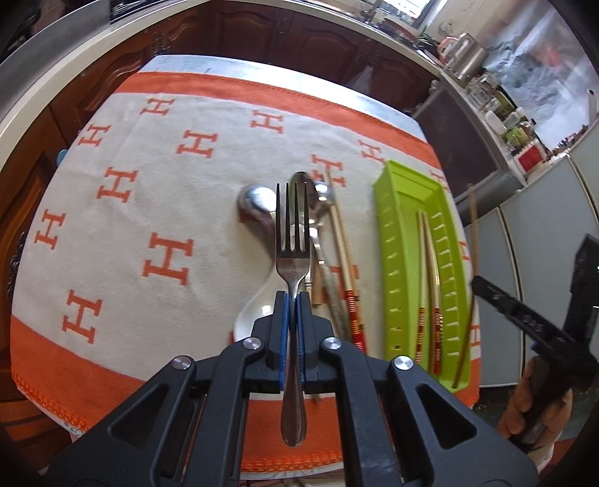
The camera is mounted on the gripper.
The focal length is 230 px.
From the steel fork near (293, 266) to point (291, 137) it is 22.8cm.
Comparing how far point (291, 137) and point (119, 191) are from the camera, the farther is point (291, 137).
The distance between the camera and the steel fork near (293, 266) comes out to 13.8cm.
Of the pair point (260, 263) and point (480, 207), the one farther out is point (480, 207).
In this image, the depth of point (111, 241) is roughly 17.8cm.
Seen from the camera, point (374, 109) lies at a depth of 43.2cm.
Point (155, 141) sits 23.9cm from the camera.
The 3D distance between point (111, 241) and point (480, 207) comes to 95.9cm.
